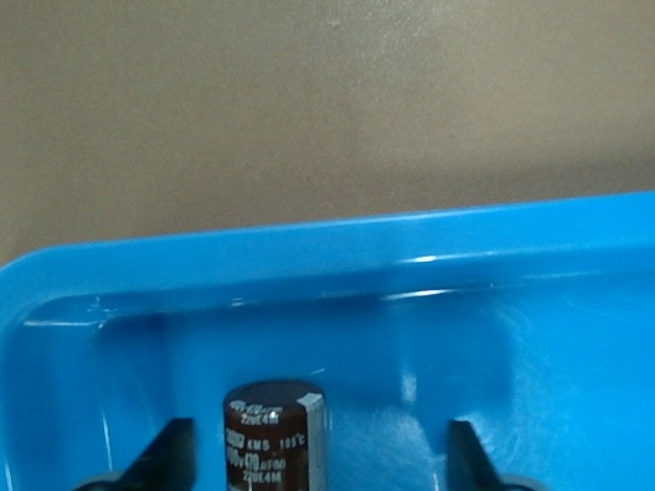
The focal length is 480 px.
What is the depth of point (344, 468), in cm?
15.9
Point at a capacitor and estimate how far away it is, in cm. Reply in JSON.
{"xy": [273, 415], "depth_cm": 12.9}
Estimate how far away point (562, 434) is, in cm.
15.7
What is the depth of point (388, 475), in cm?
15.9
